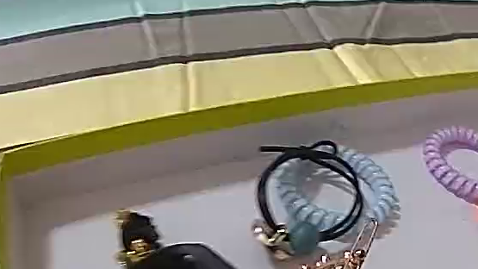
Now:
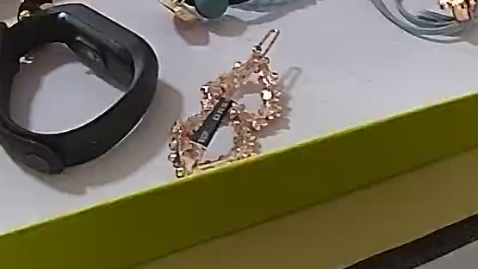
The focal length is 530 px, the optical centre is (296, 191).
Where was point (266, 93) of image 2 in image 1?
out of view
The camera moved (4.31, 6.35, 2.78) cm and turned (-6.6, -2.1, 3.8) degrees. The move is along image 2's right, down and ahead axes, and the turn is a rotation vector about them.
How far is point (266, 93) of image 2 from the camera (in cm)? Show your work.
Same point in image 1: out of view, so can't triangulate
Depth ≈ 16.5 cm
